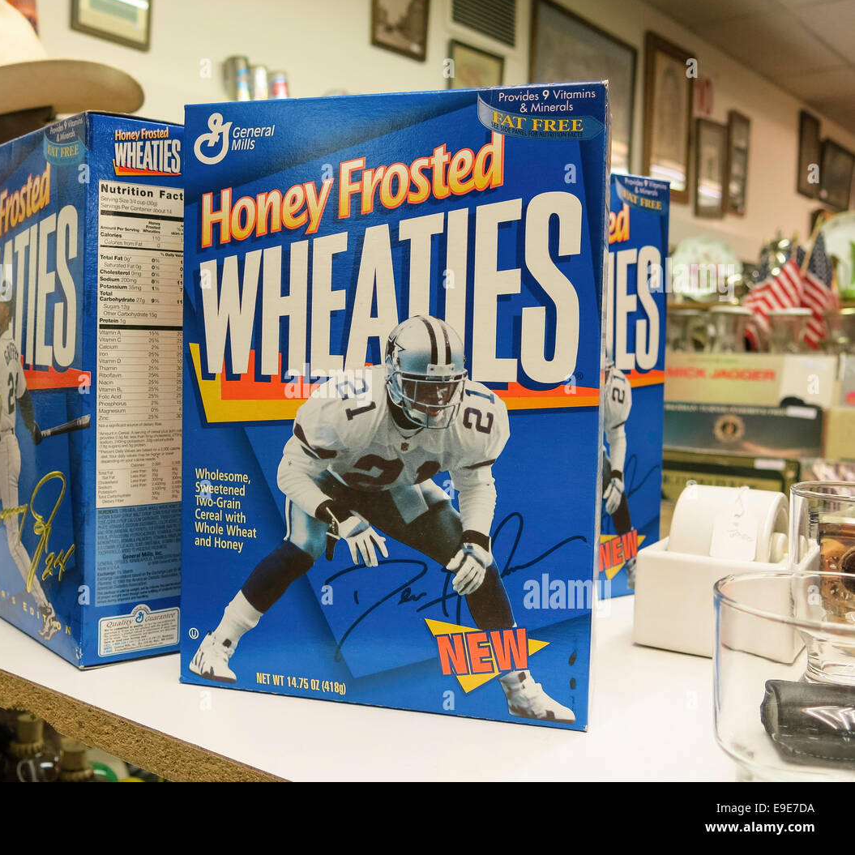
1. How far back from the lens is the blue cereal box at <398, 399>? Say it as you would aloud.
sixty-four centimetres
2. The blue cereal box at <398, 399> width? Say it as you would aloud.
twenty centimetres
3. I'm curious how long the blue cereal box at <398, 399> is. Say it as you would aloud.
thirty centimetres
